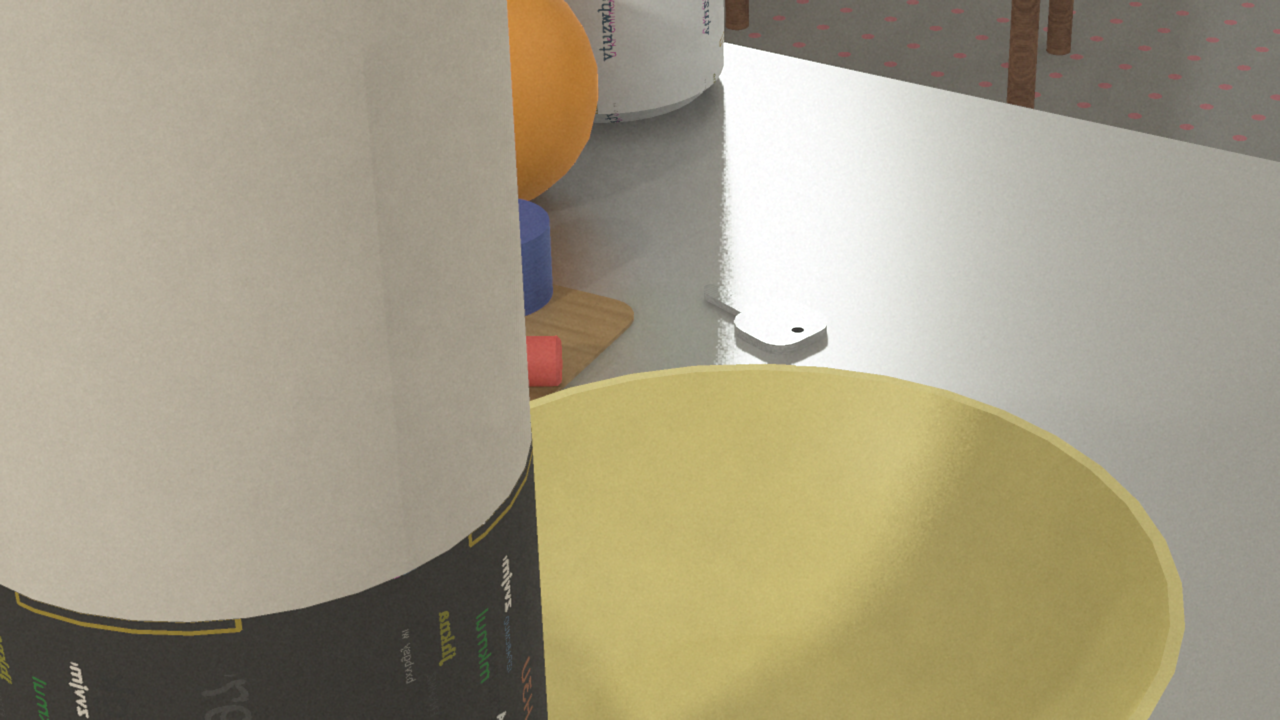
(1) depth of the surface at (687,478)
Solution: 59.9 centimetres
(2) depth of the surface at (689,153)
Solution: 81.2 centimetres
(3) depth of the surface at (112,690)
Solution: 34.3 centimetres
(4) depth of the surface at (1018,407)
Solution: 67.1 centimetres
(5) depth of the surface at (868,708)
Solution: 55.6 centimetres
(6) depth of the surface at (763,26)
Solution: 298.3 centimetres
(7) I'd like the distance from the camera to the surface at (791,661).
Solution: 57.1 centimetres
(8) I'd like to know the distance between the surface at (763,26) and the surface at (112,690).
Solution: 268.6 centimetres
